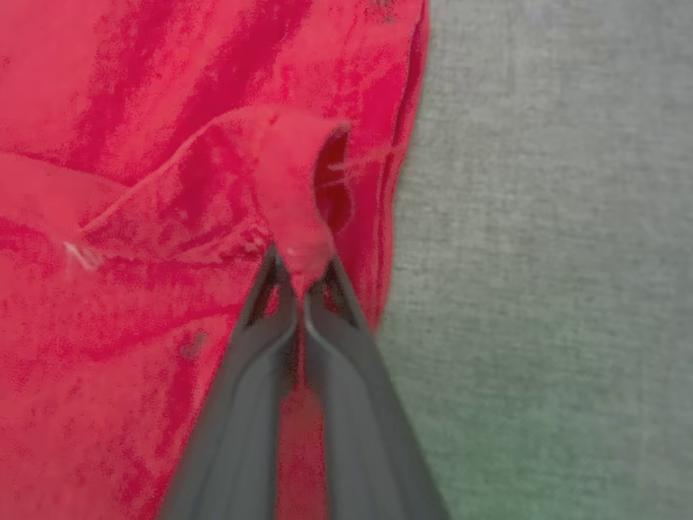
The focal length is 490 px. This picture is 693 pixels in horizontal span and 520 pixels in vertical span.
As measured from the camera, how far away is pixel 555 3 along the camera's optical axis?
0.134 metres

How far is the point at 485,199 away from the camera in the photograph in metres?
0.119

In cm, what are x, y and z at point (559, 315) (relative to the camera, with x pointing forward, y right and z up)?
(11.2, 4.6, -1.2)

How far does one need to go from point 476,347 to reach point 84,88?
0.125 metres

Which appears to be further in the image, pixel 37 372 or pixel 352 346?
pixel 37 372

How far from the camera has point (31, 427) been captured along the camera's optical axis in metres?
0.107

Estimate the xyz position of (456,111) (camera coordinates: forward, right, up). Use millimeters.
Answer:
(125, 28, 38)

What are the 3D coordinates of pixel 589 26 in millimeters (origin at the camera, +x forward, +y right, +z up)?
(131, 65, 63)

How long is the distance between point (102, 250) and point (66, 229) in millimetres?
11

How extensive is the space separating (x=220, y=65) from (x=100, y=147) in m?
0.040

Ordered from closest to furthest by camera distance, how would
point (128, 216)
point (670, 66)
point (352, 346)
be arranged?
point (352, 346) < point (128, 216) < point (670, 66)

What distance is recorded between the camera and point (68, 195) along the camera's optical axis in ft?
0.368

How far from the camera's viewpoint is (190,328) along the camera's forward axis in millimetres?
110

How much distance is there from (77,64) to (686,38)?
0.551ft

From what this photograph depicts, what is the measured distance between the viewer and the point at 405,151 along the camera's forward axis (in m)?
0.120

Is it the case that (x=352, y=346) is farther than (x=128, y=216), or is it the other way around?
(x=128, y=216)

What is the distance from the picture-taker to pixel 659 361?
0.360ft

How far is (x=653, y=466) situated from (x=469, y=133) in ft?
0.270

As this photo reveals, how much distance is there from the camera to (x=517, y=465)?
0.106 metres

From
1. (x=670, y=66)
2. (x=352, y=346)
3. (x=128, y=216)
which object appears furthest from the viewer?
(x=670, y=66)

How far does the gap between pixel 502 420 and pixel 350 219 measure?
54 mm

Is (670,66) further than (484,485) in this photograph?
Yes

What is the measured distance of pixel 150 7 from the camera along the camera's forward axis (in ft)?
0.438
